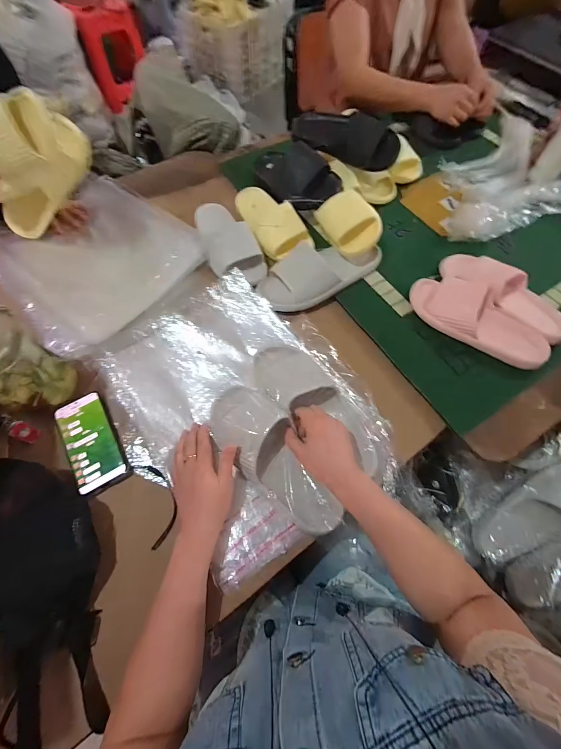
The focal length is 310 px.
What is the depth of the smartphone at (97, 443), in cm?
49.8
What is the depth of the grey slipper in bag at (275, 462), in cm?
46.6
